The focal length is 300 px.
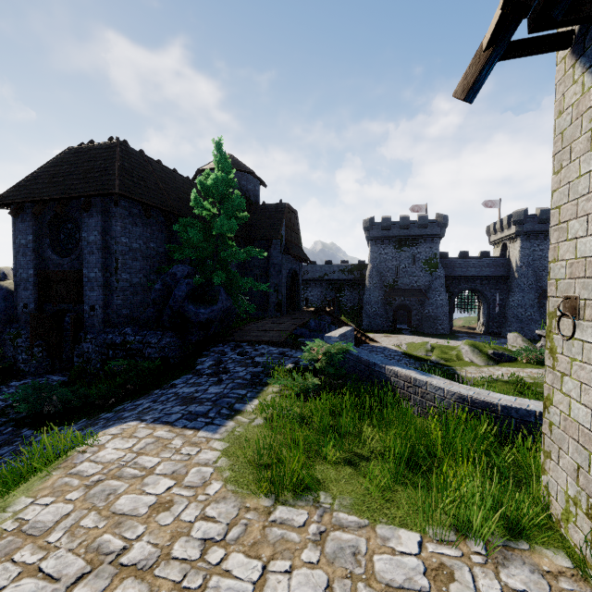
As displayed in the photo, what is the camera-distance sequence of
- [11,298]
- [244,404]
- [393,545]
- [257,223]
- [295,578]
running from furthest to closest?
1. [257,223]
2. [11,298]
3. [244,404]
4. [393,545]
5. [295,578]

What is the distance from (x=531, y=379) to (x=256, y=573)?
1541cm

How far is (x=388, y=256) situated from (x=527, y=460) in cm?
4339

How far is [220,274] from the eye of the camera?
496 inches

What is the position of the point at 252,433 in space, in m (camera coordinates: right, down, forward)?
(-0.72, 2.28, 4.92)

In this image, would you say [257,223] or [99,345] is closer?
[99,345]

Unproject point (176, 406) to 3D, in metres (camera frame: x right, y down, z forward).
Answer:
(-2.50, 2.30, 6.17)

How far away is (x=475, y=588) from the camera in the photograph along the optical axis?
7.76ft

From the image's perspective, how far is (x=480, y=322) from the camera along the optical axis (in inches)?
1873

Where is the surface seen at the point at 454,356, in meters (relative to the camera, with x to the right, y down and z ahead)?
(9.50, 3.63, 17.73)

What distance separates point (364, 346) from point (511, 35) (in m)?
19.9

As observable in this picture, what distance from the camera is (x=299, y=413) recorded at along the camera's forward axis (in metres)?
5.62

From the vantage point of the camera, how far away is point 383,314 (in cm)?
4478

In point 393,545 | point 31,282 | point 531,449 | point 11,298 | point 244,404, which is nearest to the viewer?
point 393,545

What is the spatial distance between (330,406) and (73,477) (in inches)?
162

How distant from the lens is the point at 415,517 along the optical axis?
299 centimetres

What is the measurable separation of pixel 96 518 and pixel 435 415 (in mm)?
4999

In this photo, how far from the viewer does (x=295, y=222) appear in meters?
26.5

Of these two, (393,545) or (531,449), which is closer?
(393,545)

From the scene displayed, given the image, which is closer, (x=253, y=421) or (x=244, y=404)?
(x=253, y=421)

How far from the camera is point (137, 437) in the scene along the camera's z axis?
470cm

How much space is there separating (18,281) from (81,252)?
358 centimetres

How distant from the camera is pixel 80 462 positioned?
4020mm
